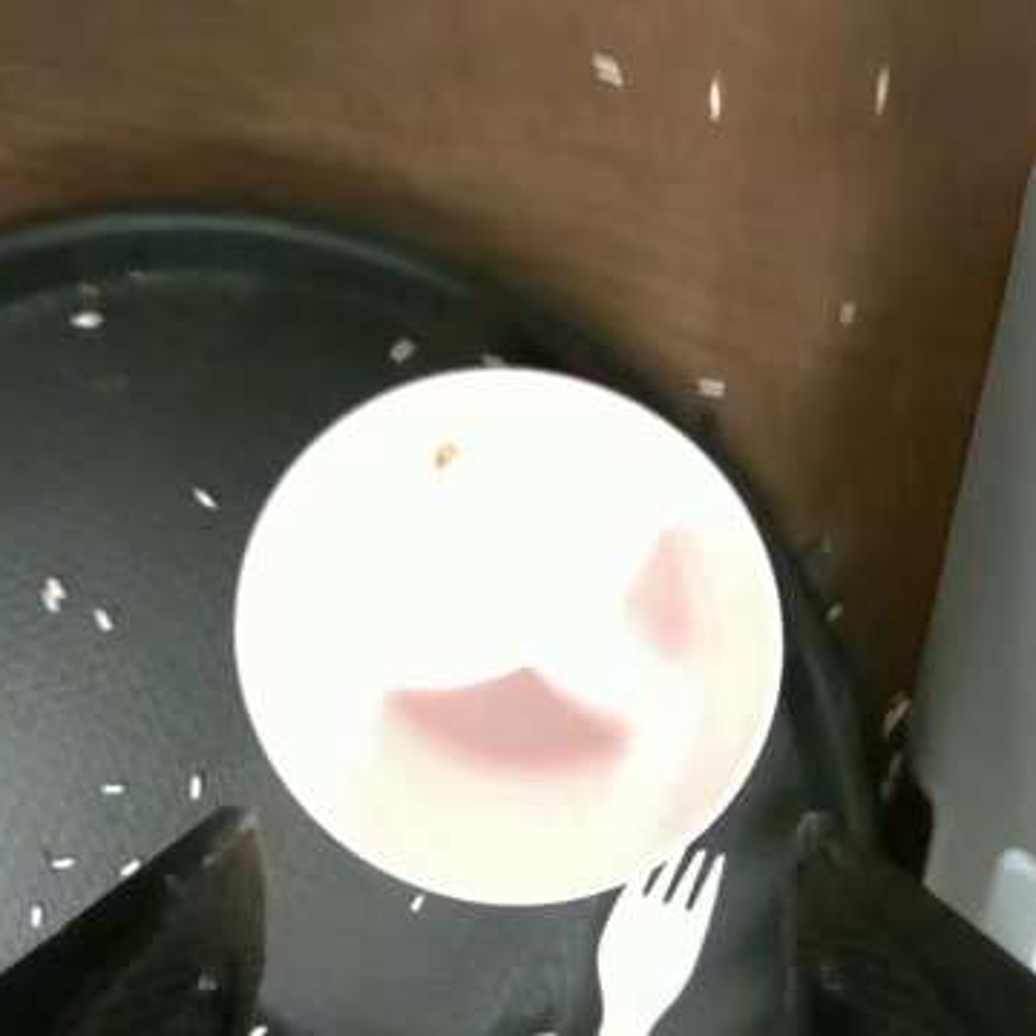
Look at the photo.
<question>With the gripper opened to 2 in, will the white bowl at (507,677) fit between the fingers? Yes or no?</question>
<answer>No.</answer>
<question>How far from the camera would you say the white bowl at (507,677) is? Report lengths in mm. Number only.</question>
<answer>227</answer>
